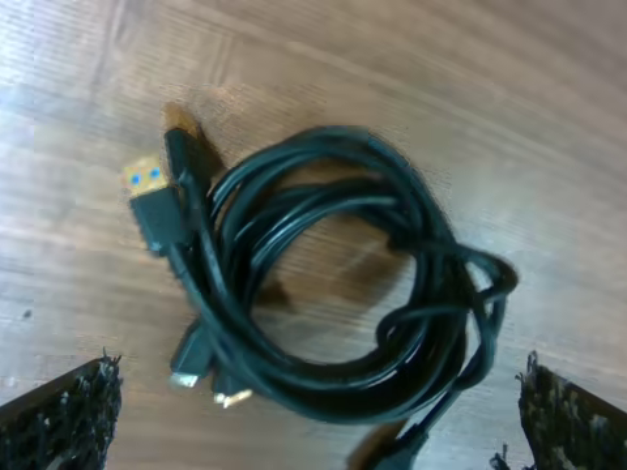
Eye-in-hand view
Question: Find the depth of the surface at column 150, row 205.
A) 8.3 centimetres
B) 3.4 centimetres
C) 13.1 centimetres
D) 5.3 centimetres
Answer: C

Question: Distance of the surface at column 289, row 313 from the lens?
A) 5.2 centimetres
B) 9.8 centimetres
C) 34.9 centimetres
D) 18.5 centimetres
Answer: D

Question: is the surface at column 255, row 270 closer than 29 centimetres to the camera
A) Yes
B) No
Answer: A

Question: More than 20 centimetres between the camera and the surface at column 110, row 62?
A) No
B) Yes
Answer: A

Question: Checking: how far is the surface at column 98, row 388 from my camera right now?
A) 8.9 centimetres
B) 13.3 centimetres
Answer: A

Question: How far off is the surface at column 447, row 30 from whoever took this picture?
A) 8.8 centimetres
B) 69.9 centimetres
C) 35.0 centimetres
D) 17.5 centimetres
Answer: D

